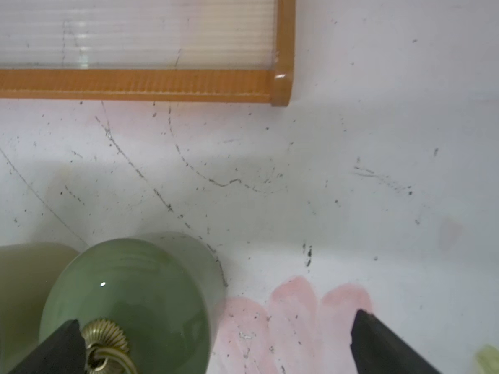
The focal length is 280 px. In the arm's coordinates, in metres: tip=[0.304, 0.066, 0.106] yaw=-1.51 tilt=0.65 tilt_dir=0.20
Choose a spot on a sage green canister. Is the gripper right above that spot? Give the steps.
Sage green canister: pixel (140, 289)
Going straight down, the gripper lands at: (232, 280)
Error right in the picture ~ -0.031 m
Error up in the picture ~ 0.010 m (measured in the arm's xy plane; from this camera angle, the point appears below the landing spot)
Picture right, in the arm's axes = (cos(yaw), sin(yaw)) = (cos(-1.51), sin(-1.51)) = (0.061, -0.998)
Picture up, in the arm's axes = (-sin(yaw), cos(yaw)) = (0.998, 0.061)
Move = error right * picture right + error up * picture up = -0.031 * (0.061, -0.998) + 0.010 * (0.998, 0.061) = (0.008, 0.032) m
Goal = tip + move = (0.304, 0.066) + (0.008, 0.032) = (0.312, 0.098) m
Distance to move = sqrt(0.008**2 + 0.032**2) = 0.033 m
Lined up (within 0.02 m)? 0.033 >= 0.02, so no
